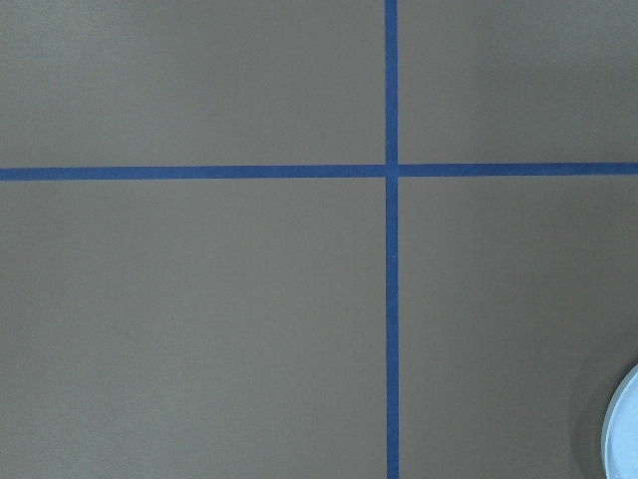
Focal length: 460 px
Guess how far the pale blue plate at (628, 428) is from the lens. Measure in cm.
Approximately 36.6 cm
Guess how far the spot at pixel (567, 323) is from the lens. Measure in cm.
Approximately 37.0 cm
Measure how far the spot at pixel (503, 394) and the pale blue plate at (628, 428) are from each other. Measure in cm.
Approximately 10.1 cm
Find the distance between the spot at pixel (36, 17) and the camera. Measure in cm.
Approximately 36.7 cm
